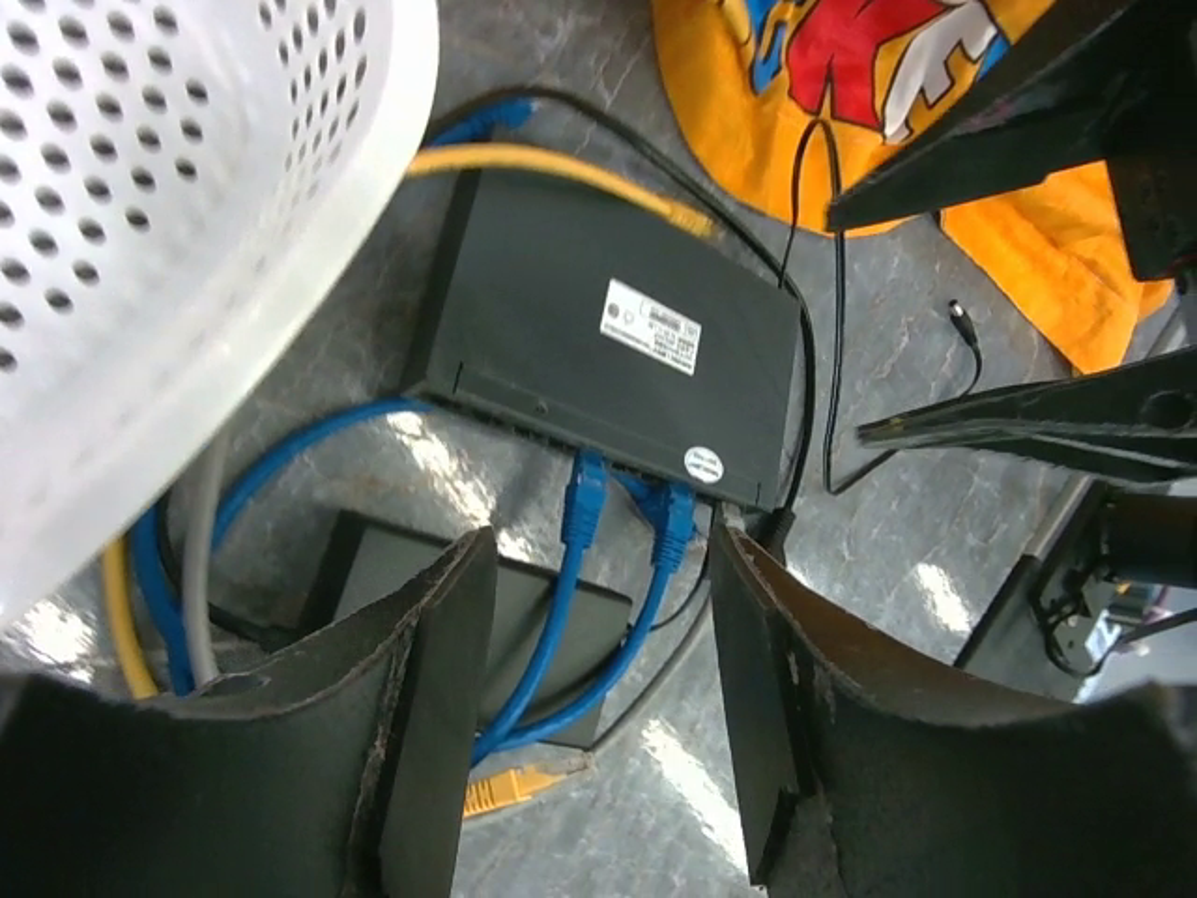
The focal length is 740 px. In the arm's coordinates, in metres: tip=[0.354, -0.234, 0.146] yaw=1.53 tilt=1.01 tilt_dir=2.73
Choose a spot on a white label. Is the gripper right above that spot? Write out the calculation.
White label: at (655, 328)
Where the gripper would land: (418, 514)
Gap right in the image: about 0.083 m
Gap up in the image: about 0.071 m
Image right, in the arm's axes = (cos(yaw), sin(yaw)) = (cos(1.53), sin(1.53)) = (0.041, 0.999)
Image up, in the arm's axes = (-sin(yaw), cos(yaw)) = (-0.999, 0.041)
Move = gap right * image right + gap up * image up = 0.083 * (0.041, 0.999) + 0.071 * (-0.999, 0.041) = (-0.068, 0.086) m
Goal = tip + move = (0.354, -0.234) + (-0.068, 0.086) = (0.286, -0.148) m
Distance to move = sqrt((-0.068)^2 + 0.086^2) = 0.110 m
Lined up (within 0.02 m)? 0.110 >= 0.02, so no
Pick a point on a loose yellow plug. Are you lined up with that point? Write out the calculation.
Loose yellow plug: at (496, 796)
Where the gripper would land: (418, 514)
Gap right in the image: about 0.004 m
Gap up in the image: about -0.077 m
Image right, in the arm's axes = (cos(yaw), sin(yaw)) = (cos(1.53), sin(1.53)) = (0.041, 0.999)
Image up, in the arm's axes = (-sin(yaw), cos(yaw)) = (-0.999, 0.041)
Move = gap right * image right + gap up * image up = 0.004 * (0.041, 0.999) + (-0.077) * (-0.999, 0.041) = (0.077, 0.001) m
Goal = tip + move = (0.354, -0.234) + (0.077, 0.001) = (0.431, -0.233) m
Distance to move = sqrt(0.077^2 + 0.001^2) = 0.077 m
Lined up (within 0.02 m)? 0.077 >= 0.02, so no
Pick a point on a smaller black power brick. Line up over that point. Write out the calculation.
Smaller black power brick: at (404, 560)
Where the gripper would land: (418, 514)
Gap right in the image: about -0.015 m
Gap up in the image: about -0.012 m
Image right, in the arm's axes = (cos(yaw), sin(yaw)) = (cos(1.53), sin(1.53)) = (0.041, 0.999)
Image up, in the arm's axes = (-sin(yaw), cos(yaw)) = (-0.999, 0.041)
Move = gap right * image right + gap up * image up = -0.015 * (0.041, 0.999) + (-0.012) * (-0.999, 0.041) = (0.011, -0.015) m
Goal = tip + move = (0.354, -0.234) + (0.011, -0.015) = (0.365, -0.249) m
Distance to move = sqrt(0.011^2 + (-0.015)^2) = 0.019 m
Lined up already (within 0.02 m)? 0.019 < 0.02, so yes
